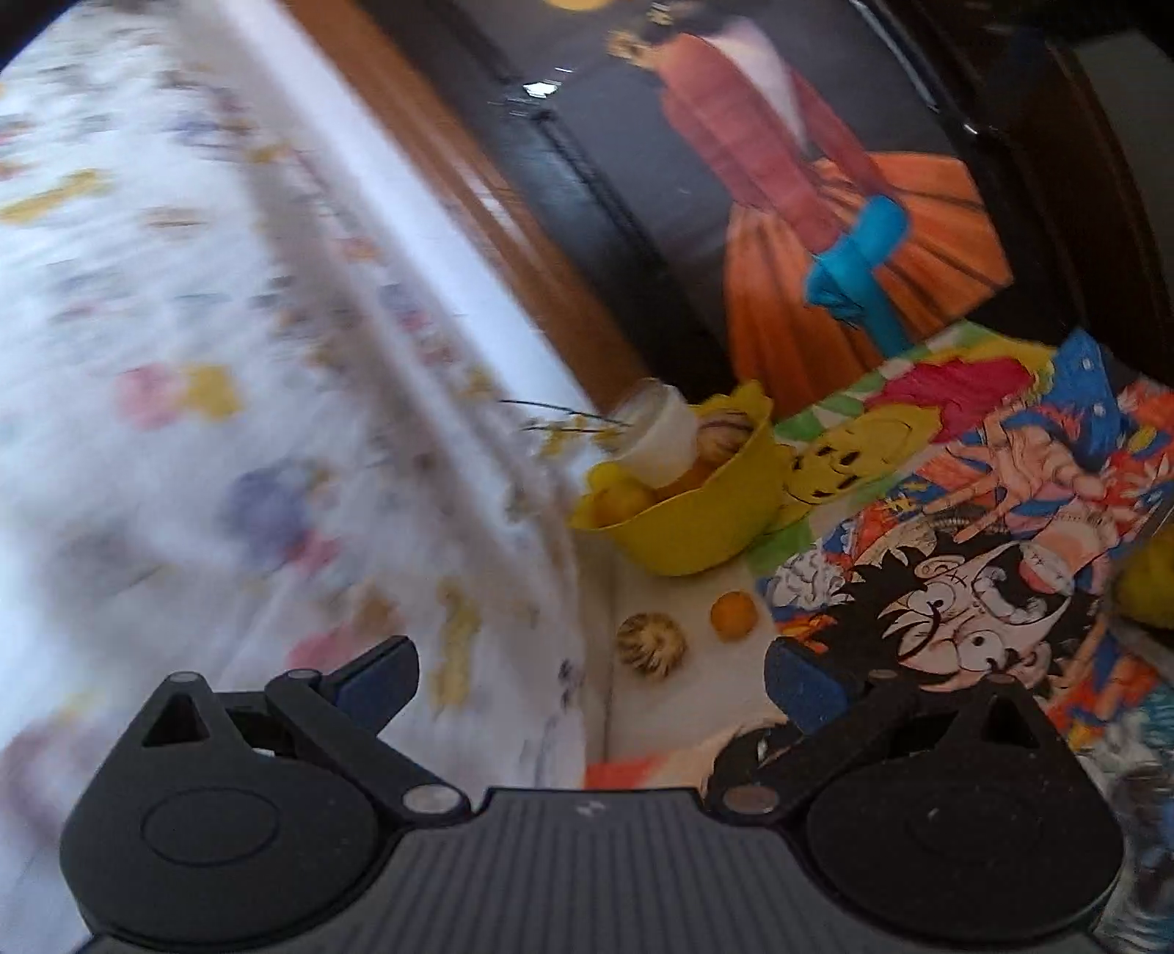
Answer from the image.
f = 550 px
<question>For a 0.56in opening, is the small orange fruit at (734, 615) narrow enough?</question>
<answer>no</answer>
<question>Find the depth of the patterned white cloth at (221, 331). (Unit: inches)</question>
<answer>7.4</answer>
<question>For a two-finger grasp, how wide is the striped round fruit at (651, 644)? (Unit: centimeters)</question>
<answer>5.3</answer>
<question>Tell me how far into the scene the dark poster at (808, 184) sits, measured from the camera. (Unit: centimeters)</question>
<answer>67.9</answer>
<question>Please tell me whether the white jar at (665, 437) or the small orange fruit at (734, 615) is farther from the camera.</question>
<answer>white jar</answer>
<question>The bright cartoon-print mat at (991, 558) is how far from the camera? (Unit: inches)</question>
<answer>10.4</answer>
